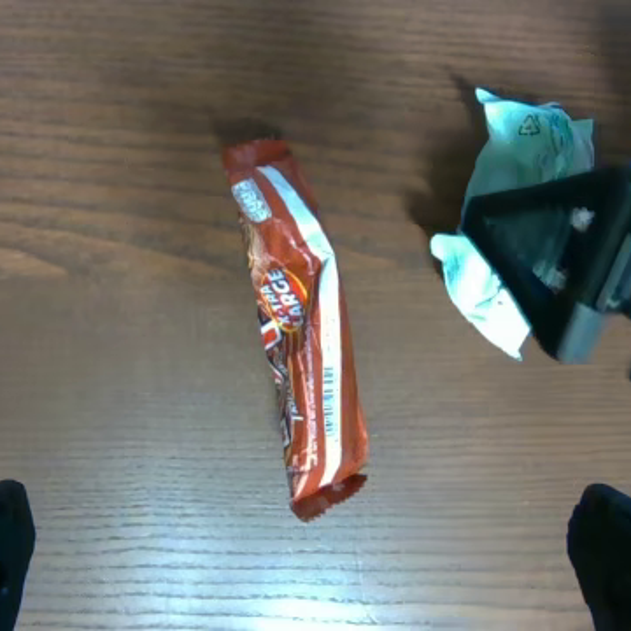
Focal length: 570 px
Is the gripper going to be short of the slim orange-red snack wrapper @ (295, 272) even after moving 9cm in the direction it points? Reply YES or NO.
YES

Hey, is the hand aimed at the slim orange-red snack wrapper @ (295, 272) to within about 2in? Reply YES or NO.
YES

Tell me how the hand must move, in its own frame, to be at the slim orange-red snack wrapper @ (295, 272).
0.1cm to the left, then 2.3cm down, then 16.9cm forward

